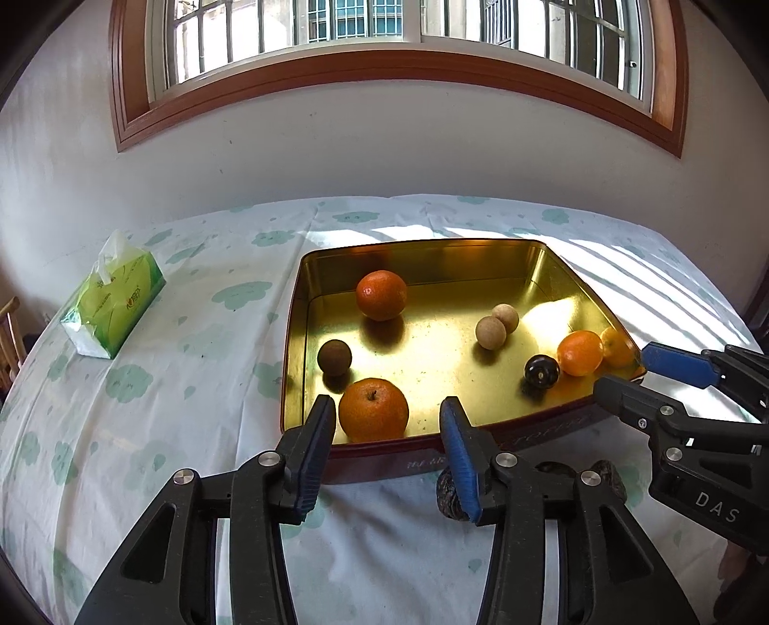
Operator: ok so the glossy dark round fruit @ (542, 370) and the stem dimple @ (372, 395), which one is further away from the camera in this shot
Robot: The glossy dark round fruit, it's more distant.
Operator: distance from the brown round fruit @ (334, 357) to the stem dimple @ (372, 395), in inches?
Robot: Approximately 2 in.
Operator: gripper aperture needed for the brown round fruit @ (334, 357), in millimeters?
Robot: Something like 24 mm.
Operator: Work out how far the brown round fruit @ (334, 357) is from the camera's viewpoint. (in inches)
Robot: Estimated at 8 in.
